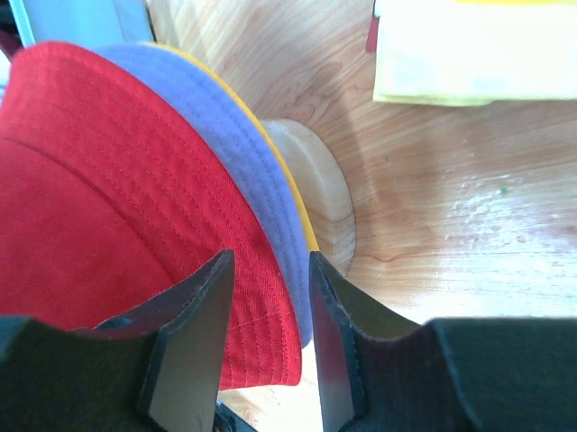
Operator: Is the lavender hat at 244,171 positioned less than 0.07 metres from the arm's fingertips? Write 1 for yes and 0 for no.
Robot: 1
Operator: Want to know: the yellow cloth at 469,54 or the yellow hat at 297,194, nearer the gripper tips?
Robot: The yellow hat
Operator: How far ahead of the fingertips is the red hat at 108,198, measured along the gripper's pointing direction (meters)?
Robot: 0.021 metres
Operator: Camera view: the red hat at 108,198 left or right of the gripper?
Robot: Left
